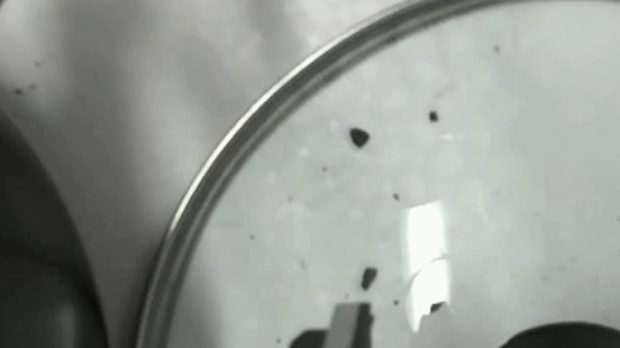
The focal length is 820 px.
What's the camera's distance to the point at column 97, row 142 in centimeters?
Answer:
26 centimetres
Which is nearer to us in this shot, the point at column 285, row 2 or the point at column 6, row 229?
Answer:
the point at column 6, row 229
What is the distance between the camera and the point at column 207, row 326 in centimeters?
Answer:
24 centimetres
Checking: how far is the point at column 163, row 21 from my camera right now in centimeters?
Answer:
25 centimetres
